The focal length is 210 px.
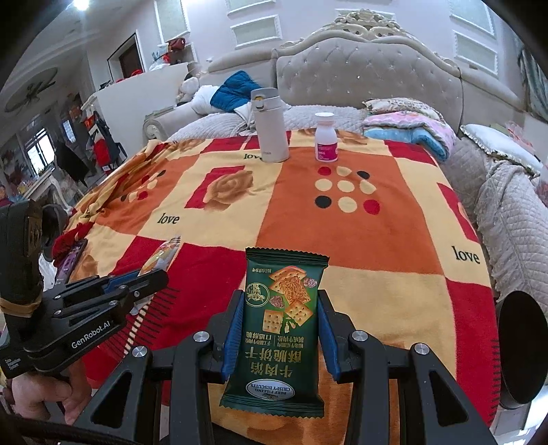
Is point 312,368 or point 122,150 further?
point 122,150

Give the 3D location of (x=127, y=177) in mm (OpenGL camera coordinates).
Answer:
(-450, 198, -506)

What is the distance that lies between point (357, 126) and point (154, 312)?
3.654 feet

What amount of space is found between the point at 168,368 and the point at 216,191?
0.378m

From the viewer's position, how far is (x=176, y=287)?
0.254 metres

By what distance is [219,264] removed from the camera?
10.71 inches

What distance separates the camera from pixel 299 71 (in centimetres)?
119.7

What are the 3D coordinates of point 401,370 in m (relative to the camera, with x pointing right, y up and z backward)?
(0.049, -0.050, -0.061)

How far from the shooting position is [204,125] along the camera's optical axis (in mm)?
1276

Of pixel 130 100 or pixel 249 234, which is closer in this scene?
pixel 249 234

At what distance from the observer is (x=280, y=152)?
0.437m

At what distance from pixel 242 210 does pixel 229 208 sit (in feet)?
0.091

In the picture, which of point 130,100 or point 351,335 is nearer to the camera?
point 351,335

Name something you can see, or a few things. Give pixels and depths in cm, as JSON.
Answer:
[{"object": "green biscuit packet", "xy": [282, 318], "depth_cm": 10.4}]

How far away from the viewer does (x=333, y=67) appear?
106.8 centimetres

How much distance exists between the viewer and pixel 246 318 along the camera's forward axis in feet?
0.347

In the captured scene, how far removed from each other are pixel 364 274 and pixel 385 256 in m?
0.040

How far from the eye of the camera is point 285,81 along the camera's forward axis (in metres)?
1.307
